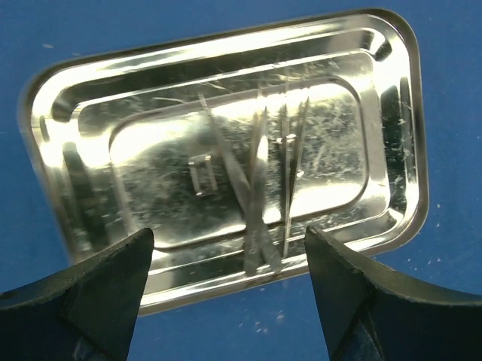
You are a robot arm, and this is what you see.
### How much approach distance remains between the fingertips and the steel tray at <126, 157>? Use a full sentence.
The forward offset of the steel tray at <126, 157> from the gripper's fingertips along the gripper's axis is 5.6 centimeters.

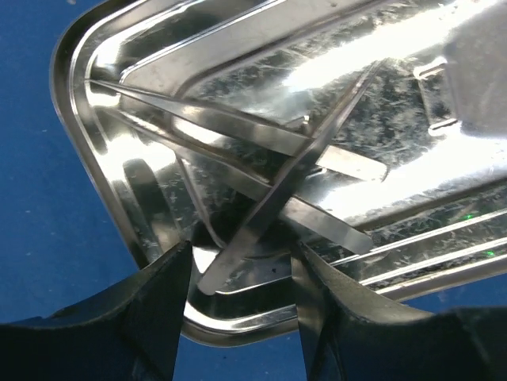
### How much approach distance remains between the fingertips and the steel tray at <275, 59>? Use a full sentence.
The forward offset of the steel tray at <275, 59> from the gripper's fingertips along the gripper's axis is 4.8 centimeters.

